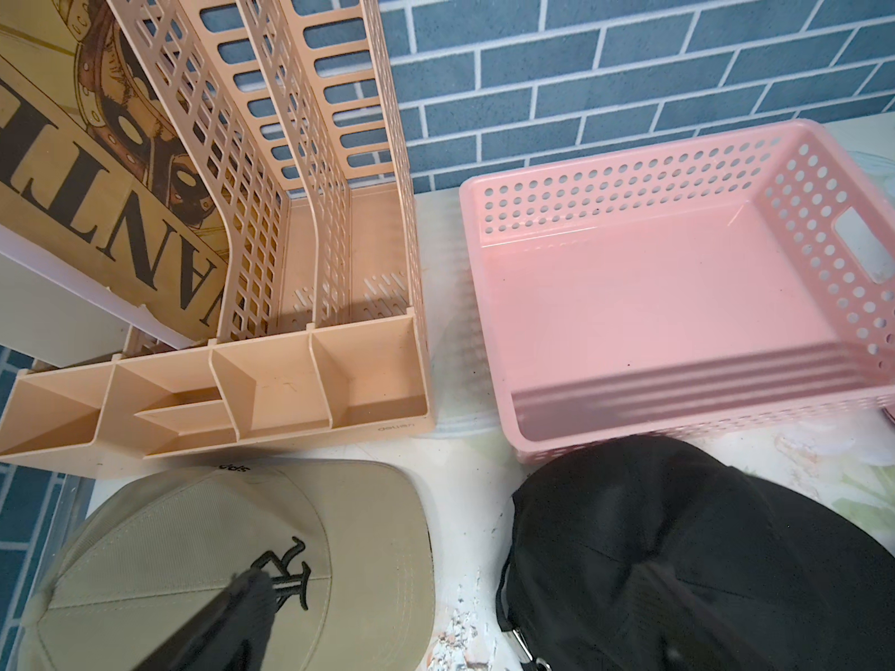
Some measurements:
- the pink basket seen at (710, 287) lateral position vs fingertips: 0.265 meters right.
- sideways offset of the black cap seen at (654, 511) from fingertips: 0.120 meters right.
- the beige cap seen at (329, 520) horizontal side vs hand: Left.
- the black cap seen at (654, 511) camera depth: 0.221 meters.
